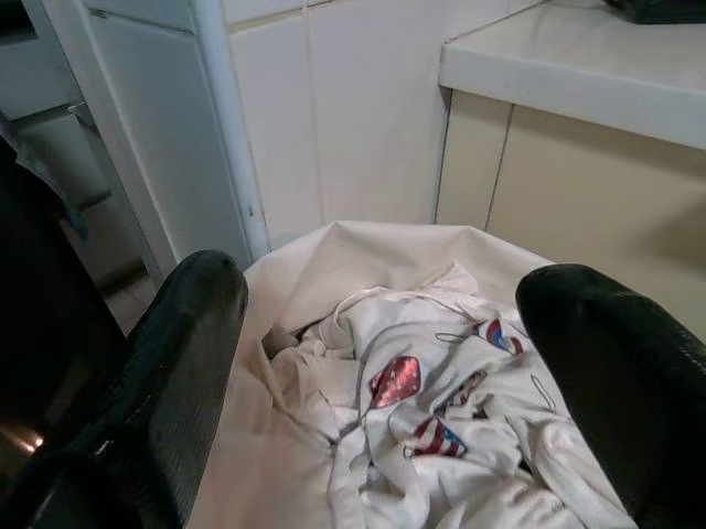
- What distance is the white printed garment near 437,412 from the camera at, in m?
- The depth is 0.246 m.
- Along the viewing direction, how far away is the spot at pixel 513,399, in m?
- Approximately 0.241 m.
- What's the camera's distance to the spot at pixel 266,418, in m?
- 0.229 m, roughly.
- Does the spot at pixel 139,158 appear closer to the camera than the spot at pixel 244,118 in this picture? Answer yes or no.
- no
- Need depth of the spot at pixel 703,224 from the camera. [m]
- About 0.306 m.
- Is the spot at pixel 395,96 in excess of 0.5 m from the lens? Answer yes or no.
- no
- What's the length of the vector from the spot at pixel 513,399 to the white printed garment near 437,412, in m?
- My estimate is 0.042 m.
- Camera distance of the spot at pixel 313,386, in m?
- Somewhere near 0.260 m.
